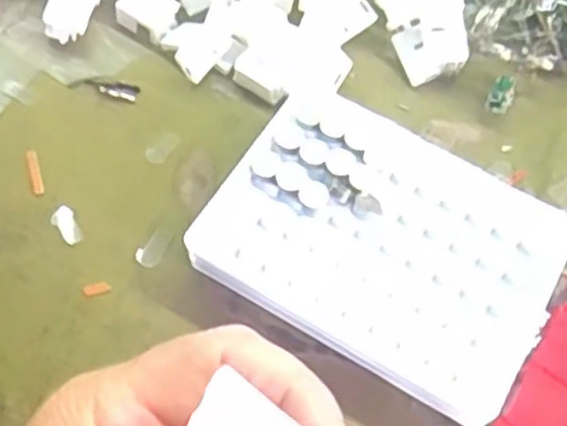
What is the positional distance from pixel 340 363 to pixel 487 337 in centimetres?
5.8

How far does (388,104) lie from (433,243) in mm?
91

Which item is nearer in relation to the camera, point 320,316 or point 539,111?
point 320,316

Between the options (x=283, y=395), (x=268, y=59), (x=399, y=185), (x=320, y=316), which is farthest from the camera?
(x=268, y=59)

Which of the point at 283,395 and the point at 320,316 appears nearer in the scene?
the point at 283,395

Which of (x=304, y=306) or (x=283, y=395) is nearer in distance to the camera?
(x=283, y=395)

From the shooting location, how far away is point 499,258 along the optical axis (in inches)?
12.02

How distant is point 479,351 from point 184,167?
0.148m

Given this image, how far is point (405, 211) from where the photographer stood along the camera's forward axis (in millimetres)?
311

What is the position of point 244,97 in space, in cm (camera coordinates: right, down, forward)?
(-1.8, -5.4, 36.3)

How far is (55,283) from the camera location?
31.1 centimetres

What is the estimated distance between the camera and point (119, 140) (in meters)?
0.343

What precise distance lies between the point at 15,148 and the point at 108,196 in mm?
47

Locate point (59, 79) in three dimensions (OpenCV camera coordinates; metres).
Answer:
(-0.103, -0.062, 0.358)

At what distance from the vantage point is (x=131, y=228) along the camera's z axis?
1.065 feet

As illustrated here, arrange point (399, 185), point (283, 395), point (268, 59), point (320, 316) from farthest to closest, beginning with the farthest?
1. point (268, 59)
2. point (399, 185)
3. point (320, 316)
4. point (283, 395)

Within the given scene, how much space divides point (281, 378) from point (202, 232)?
12.4 cm

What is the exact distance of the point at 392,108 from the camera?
0.369 meters

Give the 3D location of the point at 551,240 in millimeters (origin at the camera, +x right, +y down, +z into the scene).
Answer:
(107, 11, 309)

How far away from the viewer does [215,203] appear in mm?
303

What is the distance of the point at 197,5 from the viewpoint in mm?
374

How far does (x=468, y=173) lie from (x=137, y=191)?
0.462ft

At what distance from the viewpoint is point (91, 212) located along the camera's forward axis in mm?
326
